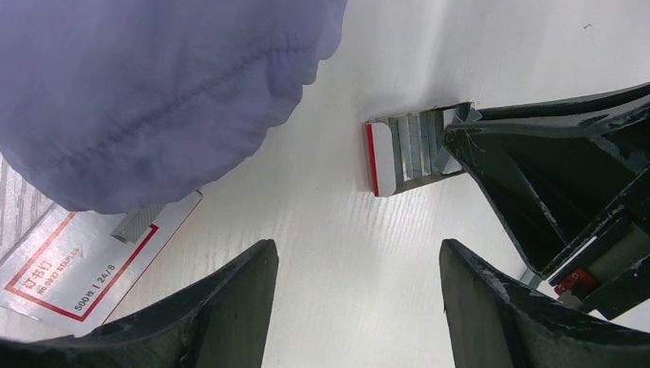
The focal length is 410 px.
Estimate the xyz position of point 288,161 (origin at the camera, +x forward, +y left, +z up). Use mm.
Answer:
(196, 17, 10)

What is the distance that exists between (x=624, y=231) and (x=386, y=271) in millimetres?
133

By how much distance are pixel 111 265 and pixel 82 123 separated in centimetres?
7.6

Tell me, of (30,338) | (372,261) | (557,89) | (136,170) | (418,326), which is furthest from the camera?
(557,89)

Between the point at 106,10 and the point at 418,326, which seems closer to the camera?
the point at 106,10

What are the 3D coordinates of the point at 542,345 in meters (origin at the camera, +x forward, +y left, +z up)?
(0.061, -0.034, -0.026)

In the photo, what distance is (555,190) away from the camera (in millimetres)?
149

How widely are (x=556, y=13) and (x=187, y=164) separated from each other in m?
0.27

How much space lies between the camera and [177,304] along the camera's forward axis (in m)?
0.09

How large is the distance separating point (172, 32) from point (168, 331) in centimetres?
7.2

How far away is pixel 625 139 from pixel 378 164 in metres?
0.11

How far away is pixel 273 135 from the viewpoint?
0.19 meters

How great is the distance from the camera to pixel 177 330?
0.07 metres

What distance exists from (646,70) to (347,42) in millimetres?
295

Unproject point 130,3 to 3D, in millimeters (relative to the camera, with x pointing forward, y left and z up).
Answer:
(100, 45, 42)

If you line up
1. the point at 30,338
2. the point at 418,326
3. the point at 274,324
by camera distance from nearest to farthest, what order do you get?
the point at 30,338, the point at 274,324, the point at 418,326

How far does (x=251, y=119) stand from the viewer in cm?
12.4

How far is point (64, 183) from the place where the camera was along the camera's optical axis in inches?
4.32

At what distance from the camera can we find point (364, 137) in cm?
21.3

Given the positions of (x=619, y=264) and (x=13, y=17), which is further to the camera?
(x=619, y=264)

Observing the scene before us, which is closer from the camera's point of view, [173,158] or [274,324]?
[173,158]

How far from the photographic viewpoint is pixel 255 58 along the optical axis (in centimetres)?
12.1

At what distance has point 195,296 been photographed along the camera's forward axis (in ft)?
0.31
